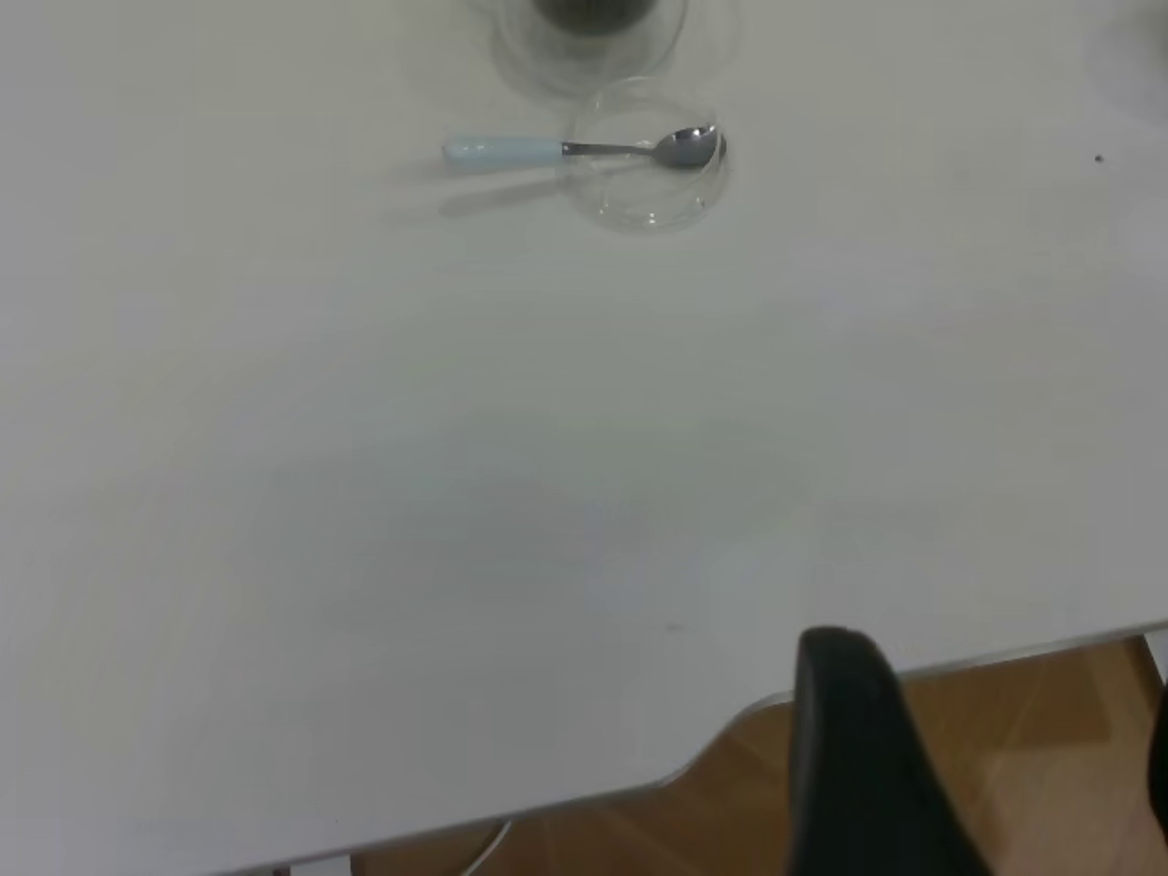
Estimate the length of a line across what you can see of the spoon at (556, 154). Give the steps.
True span ≈ 14.2 cm
Edge pixels: (446, 159), (716, 147)
Span in pixels = √((716 − 446)² + (159 − 147)²) = 270 px
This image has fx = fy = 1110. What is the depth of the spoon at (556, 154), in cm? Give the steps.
Distance = focal length × true span ÷ span in pixels = 1110 × 14.2 ÷ 270 = 58.4 cm
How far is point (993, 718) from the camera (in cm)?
140.8
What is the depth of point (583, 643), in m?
0.49
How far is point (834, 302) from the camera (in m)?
0.56
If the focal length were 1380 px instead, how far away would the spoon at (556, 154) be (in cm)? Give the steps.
Distance = focal length × true span ÷ span in pixels = 1380 × 14.2 ÷ 270 = 72.6 cm
